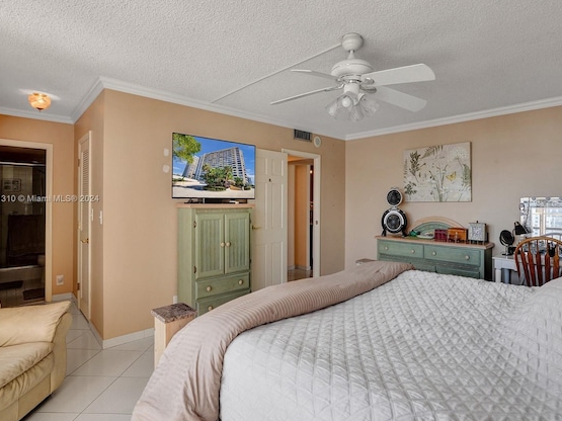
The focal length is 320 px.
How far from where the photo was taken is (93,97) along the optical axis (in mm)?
3303

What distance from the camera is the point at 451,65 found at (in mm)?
2530

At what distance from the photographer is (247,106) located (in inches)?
148

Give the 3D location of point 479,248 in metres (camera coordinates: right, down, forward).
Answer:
(2.23, 0.42, 3.53)

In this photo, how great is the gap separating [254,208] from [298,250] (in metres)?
2.26

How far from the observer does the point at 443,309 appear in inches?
73.5

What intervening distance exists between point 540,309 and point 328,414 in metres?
1.17

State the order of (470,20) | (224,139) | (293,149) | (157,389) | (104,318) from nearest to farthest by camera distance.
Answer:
(157,389)
(470,20)
(104,318)
(224,139)
(293,149)

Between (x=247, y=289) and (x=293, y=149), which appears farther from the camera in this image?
(x=293, y=149)

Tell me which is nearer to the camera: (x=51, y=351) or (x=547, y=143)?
(x=51, y=351)

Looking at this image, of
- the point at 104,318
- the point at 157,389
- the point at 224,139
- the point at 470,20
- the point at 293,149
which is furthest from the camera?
the point at 293,149

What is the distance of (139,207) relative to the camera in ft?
10.5

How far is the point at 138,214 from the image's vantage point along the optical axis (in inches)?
126

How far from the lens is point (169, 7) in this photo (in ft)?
6.07

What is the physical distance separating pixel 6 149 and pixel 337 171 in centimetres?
493

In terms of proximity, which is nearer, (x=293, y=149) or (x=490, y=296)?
(x=490, y=296)

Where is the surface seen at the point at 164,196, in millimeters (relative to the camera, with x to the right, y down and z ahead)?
(-1204, -146, 3381)

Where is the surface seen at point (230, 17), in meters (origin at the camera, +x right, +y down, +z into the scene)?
(-0.31, -1.18, 1.94)

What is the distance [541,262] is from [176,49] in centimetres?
355

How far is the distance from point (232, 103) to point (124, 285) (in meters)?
2.21

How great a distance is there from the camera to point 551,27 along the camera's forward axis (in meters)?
1.95

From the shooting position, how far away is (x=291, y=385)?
1.21 meters

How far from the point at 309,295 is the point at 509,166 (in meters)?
3.28
